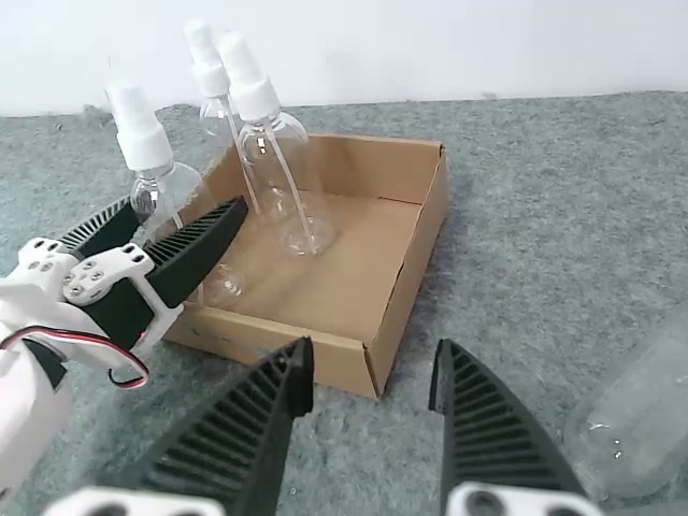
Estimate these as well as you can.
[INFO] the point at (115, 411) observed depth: 29.4 centimeters
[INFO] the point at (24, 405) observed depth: 18.9 centimeters
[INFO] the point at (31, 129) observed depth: 55.6 centimeters
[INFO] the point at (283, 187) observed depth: 31.0 centimeters
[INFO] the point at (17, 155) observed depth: 52.2 centimeters
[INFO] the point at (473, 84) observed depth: 43.9 centimeters
